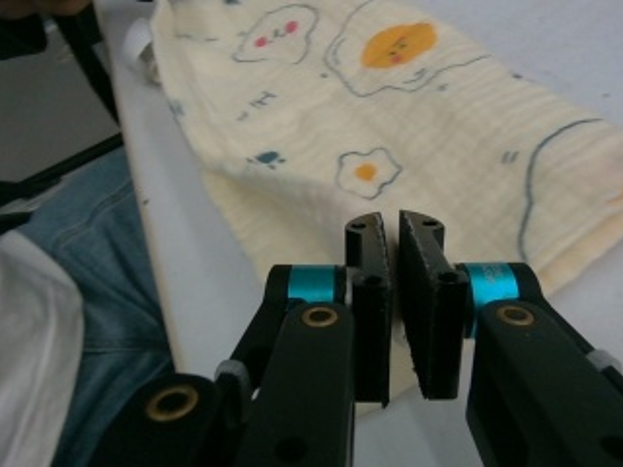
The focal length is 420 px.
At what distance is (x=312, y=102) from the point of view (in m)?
0.213

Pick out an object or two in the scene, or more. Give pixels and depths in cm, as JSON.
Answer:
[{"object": "cloth", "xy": [421, 127], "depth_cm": 16.9}]

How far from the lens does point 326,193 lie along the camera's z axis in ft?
0.536

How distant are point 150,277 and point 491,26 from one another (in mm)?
296

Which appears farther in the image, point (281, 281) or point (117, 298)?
point (117, 298)

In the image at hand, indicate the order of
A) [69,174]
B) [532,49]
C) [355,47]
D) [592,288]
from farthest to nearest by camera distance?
[69,174] > [355,47] > [532,49] > [592,288]

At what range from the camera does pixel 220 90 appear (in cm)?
24.2

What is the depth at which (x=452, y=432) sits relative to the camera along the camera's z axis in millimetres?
116

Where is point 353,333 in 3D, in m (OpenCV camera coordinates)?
(0.007, 0.015, 0.065)

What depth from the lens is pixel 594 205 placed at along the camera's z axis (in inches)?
4.62

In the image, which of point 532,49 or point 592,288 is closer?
point 592,288

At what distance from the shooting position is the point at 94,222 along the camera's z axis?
35.8 centimetres

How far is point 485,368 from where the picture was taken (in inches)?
2.57

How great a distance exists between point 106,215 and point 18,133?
1.709 m

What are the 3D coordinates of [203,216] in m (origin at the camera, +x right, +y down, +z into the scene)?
(-0.050, -0.008, 0.202)

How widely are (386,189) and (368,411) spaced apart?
8.1cm

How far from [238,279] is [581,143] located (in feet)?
0.437

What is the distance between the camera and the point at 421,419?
0.120 meters
